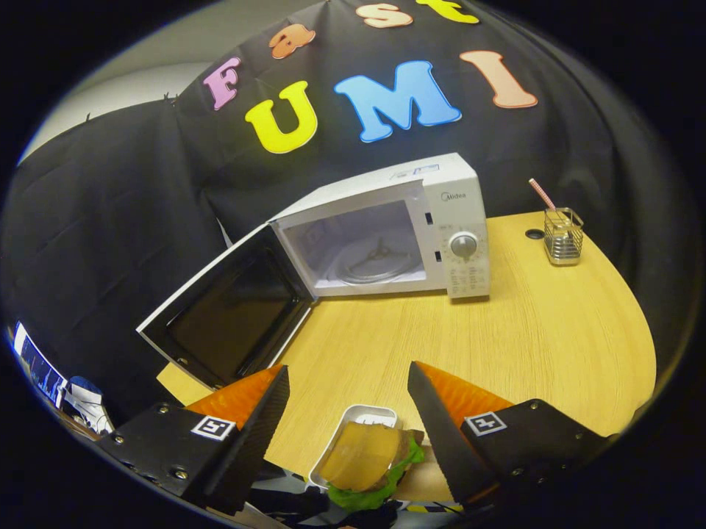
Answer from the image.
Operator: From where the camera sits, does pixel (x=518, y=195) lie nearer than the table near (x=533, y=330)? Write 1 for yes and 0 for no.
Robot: 0
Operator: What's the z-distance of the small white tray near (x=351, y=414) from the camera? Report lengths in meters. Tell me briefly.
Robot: Around 0.247 metres.
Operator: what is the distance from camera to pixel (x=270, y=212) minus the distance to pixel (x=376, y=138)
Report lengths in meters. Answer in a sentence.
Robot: Pixel (x=270, y=212) is farther by 0.294 metres.
